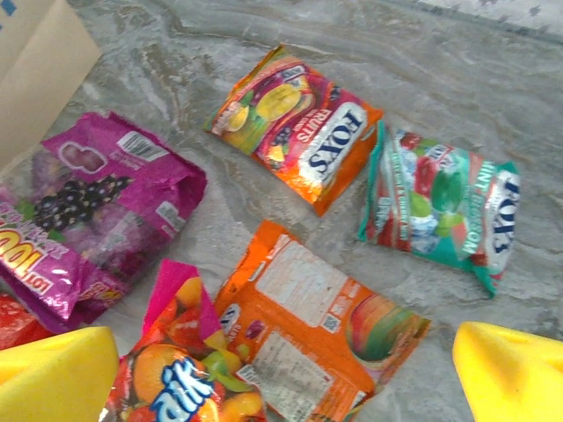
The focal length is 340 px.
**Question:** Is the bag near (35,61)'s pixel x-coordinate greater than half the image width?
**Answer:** No

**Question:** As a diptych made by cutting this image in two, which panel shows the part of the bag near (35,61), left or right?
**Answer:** Left

